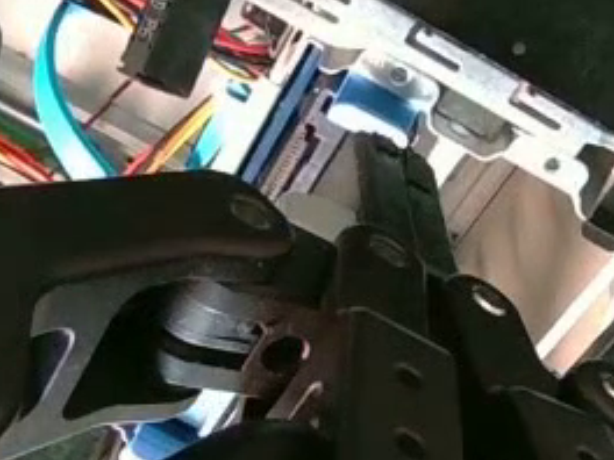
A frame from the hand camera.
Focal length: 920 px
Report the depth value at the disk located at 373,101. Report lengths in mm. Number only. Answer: 179
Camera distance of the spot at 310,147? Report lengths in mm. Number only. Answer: 194
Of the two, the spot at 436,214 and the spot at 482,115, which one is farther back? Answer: spot at 482,115
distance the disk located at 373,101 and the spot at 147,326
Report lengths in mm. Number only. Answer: 83
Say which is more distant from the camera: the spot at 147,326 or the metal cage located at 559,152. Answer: metal cage located at 559,152
